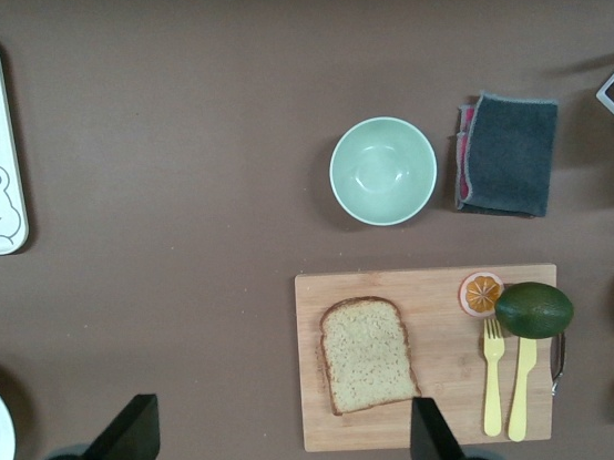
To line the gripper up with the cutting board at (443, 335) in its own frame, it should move 6.9 inches to the right and 3.6 inches down.
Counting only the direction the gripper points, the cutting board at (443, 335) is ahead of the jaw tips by 14.6 inches.
